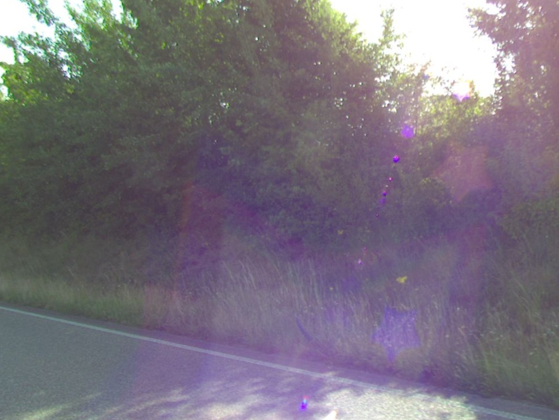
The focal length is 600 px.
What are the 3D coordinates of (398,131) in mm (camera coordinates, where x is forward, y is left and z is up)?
(13746, -2758, 1768)

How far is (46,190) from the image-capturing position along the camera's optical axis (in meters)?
22.7

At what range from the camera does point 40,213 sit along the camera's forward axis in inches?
1058

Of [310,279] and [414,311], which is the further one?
[310,279]

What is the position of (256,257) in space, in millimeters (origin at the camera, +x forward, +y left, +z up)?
(14339, 501, -1081)

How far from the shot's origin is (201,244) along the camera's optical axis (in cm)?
1670

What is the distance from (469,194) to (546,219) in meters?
1.38

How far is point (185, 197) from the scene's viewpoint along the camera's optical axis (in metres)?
16.9

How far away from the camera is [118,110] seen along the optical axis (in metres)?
15.9

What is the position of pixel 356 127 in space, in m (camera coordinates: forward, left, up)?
(13.91, -1.81, 1.86)

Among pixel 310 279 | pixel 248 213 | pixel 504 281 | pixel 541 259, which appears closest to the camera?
pixel 541 259

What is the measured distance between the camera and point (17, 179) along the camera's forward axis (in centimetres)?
2555

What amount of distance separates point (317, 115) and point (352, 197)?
232cm

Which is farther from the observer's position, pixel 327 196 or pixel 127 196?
pixel 127 196

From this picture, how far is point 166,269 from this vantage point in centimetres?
1557

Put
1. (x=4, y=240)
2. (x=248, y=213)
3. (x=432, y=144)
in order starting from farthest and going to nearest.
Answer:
1. (x=4, y=240)
2. (x=248, y=213)
3. (x=432, y=144)

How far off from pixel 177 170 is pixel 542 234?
12176 mm

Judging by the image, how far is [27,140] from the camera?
2128cm

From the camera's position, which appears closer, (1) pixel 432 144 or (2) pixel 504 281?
(2) pixel 504 281

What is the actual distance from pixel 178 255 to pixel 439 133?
7853mm

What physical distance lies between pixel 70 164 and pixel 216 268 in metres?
7.57

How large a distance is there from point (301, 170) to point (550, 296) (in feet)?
23.0

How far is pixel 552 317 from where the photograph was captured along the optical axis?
7.96 m
